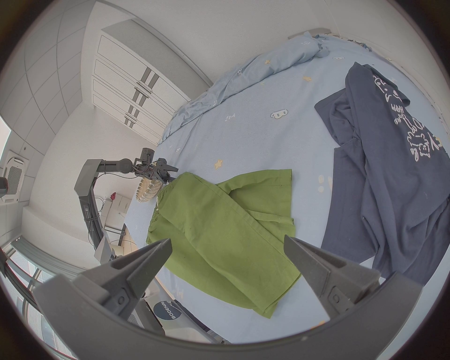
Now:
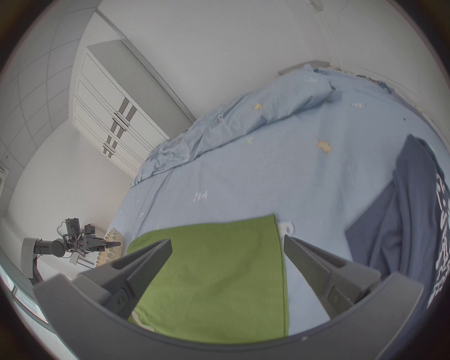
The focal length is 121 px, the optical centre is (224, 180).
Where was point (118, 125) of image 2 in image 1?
[140, 93]
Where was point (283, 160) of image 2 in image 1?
[282, 88]
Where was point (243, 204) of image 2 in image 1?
[259, 110]
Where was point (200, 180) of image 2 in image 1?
[228, 110]
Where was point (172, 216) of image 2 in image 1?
[209, 134]
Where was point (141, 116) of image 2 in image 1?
[164, 82]
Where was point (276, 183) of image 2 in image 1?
[278, 97]
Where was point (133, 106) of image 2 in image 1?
[155, 74]
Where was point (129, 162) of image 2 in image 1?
[152, 128]
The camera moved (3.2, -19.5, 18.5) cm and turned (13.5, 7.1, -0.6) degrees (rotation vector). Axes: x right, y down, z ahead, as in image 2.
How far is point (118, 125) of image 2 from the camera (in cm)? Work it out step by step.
Match in image 1: (140, 93)
Lens distortion: too large to triangulate
Depth by eye ≈ 109.4 cm
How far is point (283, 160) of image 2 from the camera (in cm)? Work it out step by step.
Match in image 1: (282, 88)
Lens distortion: too large to triangulate
Depth by eye ≈ 25.5 cm
